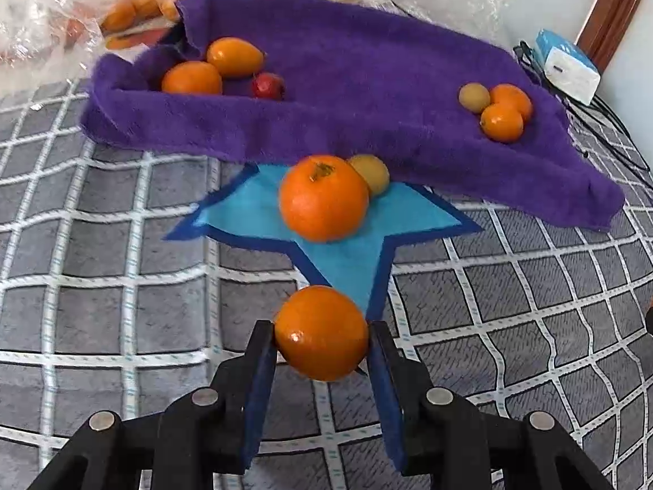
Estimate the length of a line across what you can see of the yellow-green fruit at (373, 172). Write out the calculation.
Actual span ~ 2.3 cm
Opposite edges: (360, 155), (386, 190)
Span in the image = sqrt((386 - 360)**2 + (190 - 155)**2) = 44 px
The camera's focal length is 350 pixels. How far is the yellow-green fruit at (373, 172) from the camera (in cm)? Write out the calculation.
Distance = focal length * actual span / span in the image = 350 * 2.3 / 44 = 18.3 cm
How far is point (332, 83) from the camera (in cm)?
24.7
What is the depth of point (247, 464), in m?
0.062
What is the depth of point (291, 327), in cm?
10.3
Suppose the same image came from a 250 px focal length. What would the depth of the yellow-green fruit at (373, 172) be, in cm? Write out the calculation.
Distance = focal length * actual span / span in the image = 250 * 2.3 / 44 = 13.1 cm
